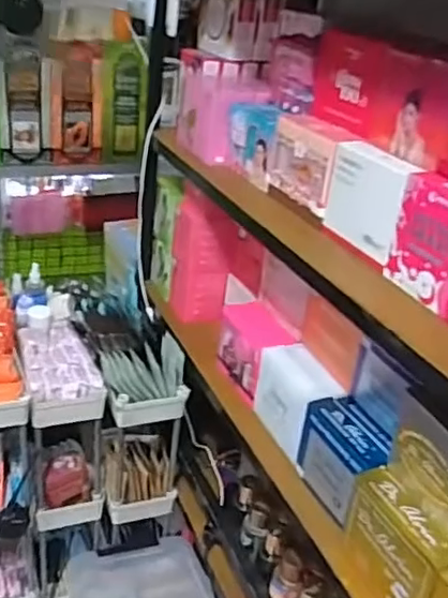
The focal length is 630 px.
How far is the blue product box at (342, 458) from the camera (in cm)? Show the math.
Edges: (348, 395), (342, 524)
Physical size ≈ 16.9 cm
Size in pixels = √((348 − 342)² + (524 − 395)²) = 129 px
Depth = focal length × physical size ÷ size in pixels = 630 × 16.9 ÷ 129 = 82.5 cm
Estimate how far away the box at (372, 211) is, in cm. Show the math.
Edges: (383, 150), (348, 242)
Physical size ≈ 11.7 cm
Size in pixels = √((383 − 348)² + (242 − 150)²) = 98 px
Depth = focal length × physical size ÷ size in pixels = 630 × 11.7 ÷ 98 = 75.2 cm
